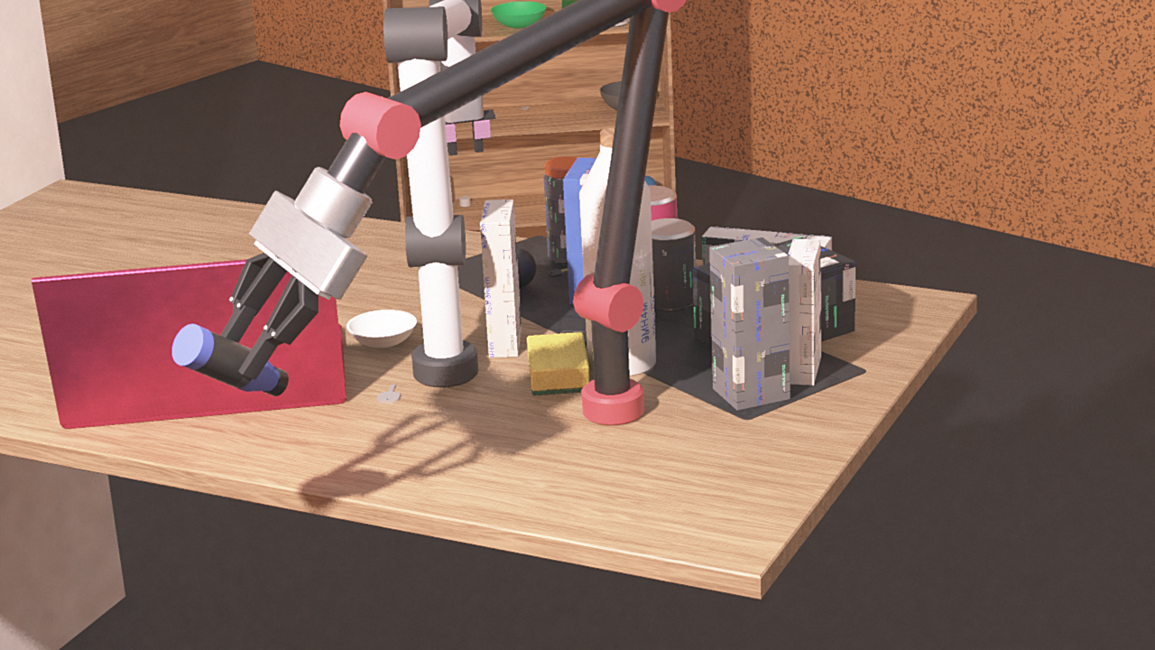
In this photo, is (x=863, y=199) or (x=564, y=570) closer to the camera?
(x=564, y=570)

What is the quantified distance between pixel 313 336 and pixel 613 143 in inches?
17.43

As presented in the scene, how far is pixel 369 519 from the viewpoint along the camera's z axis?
2.532m

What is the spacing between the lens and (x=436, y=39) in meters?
2.591

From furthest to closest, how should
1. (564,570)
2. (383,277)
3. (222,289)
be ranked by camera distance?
(564,570) → (383,277) → (222,289)

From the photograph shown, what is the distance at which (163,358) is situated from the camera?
2.699m

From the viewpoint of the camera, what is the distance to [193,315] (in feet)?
8.750

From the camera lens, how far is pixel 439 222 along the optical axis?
2730 mm

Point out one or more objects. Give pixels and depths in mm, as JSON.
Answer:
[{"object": "can", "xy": [673, 264], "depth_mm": 2967}, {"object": "sponge", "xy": [558, 364], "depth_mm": 2772}]

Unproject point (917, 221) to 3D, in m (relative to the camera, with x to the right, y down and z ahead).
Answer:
(0.845, -0.257, 5.502)

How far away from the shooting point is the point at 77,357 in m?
2.681

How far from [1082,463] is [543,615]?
44.95 inches

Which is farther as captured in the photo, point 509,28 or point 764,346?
point 509,28

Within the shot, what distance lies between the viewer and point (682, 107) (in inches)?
235.18

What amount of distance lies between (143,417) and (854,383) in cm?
88.6

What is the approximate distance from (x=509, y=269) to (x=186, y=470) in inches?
19.52

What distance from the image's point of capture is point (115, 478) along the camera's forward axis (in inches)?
172.86

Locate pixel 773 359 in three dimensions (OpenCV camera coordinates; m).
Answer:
(0.239, 0.042, 2.694)
